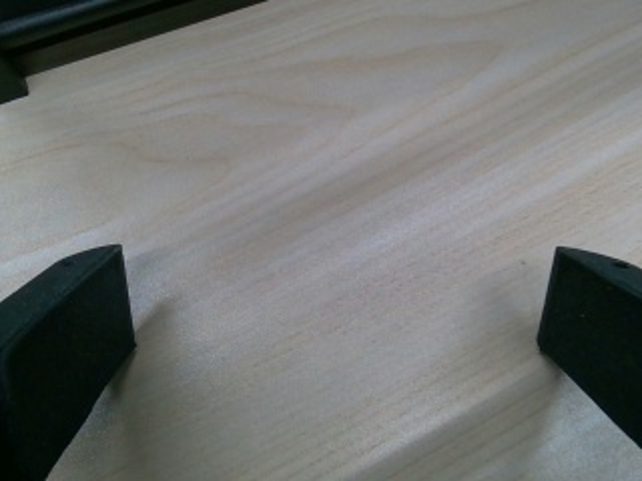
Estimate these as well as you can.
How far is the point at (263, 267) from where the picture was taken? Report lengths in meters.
Roughly 0.140 m.
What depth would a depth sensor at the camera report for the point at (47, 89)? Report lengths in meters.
Roughly 0.173 m.
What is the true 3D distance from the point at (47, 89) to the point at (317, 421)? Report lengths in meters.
Roughly 0.168 m.
